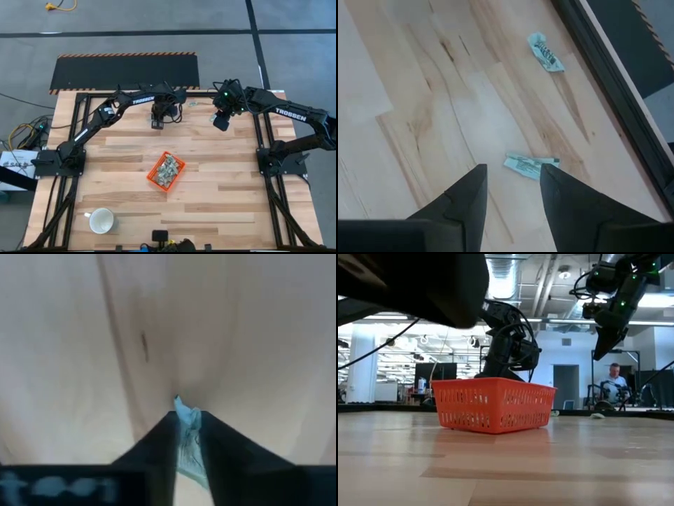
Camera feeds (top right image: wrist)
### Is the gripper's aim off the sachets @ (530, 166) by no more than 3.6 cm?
No.

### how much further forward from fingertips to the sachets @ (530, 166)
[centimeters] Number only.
12.4

